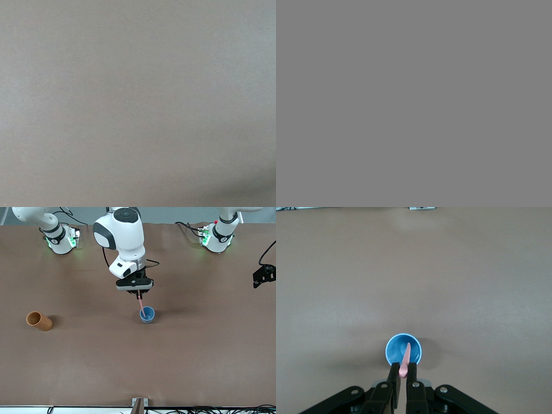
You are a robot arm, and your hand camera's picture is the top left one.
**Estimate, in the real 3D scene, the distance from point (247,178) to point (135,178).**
17.8cm

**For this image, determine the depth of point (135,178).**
60.4cm

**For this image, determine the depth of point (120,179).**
60.1cm

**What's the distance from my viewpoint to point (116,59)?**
60.5cm

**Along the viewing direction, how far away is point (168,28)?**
61.4cm

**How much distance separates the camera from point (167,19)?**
61.4cm

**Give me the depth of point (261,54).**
62.7cm

